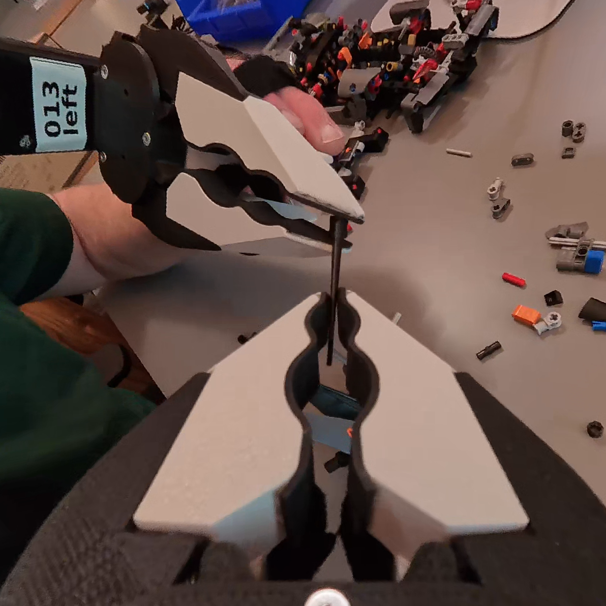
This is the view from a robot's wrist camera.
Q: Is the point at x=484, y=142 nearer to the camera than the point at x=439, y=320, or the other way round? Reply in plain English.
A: Looks like the point at x=439, y=320.
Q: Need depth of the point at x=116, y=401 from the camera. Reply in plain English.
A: I'd estimate 35.3 cm.
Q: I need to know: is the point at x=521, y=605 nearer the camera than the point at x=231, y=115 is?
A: yes
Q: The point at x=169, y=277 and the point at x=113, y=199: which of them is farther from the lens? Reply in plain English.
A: Probably the point at x=169, y=277.
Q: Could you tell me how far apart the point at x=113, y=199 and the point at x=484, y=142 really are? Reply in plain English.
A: Straight line: 34.4 cm.
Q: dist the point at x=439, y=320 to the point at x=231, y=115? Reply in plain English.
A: 19.0 cm or so.
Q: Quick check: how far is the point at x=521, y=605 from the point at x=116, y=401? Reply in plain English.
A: I get 36.1 cm.
